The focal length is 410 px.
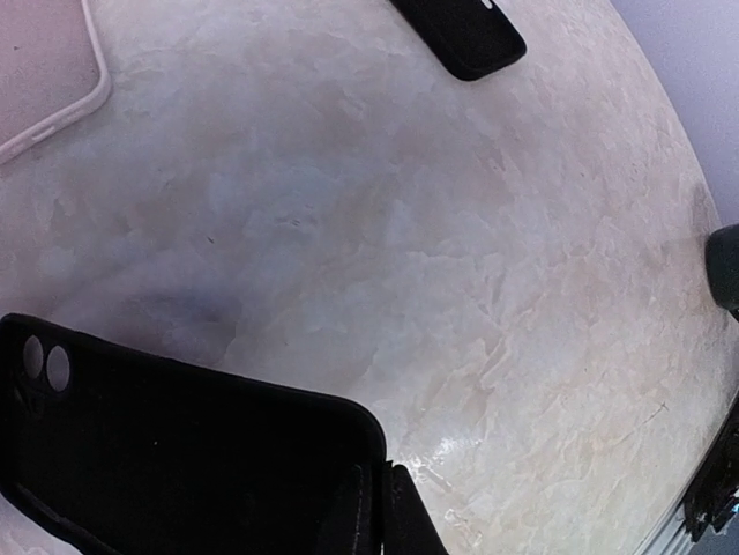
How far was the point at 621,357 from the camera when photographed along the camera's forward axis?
0.234m

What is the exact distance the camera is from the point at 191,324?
0.150 metres

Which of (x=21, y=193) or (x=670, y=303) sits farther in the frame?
(x=670, y=303)

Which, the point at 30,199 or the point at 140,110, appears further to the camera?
the point at 140,110

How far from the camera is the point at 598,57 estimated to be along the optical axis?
0.292m

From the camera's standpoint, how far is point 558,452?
0.667 feet

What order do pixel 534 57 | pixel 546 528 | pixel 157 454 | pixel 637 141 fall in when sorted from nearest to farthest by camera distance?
pixel 157 454, pixel 546 528, pixel 534 57, pixel 637 141

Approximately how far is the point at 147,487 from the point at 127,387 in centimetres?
3.2

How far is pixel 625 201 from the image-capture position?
0.262 m

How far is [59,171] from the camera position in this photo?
0.450 ft

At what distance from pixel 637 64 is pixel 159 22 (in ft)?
1.423

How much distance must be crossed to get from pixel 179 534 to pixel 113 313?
88mm

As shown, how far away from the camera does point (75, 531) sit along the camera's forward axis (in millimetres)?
96

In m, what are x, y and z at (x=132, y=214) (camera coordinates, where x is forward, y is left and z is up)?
(0.147, 0.098, 0.026)

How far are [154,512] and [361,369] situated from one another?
0.102m

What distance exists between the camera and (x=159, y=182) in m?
0.153

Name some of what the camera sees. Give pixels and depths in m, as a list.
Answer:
- marbled table (462, 254): 0.199 m
- black phone case (173, 451): 0.103 m

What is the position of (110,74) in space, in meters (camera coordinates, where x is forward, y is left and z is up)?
(0.150, 0.124, 0.097)
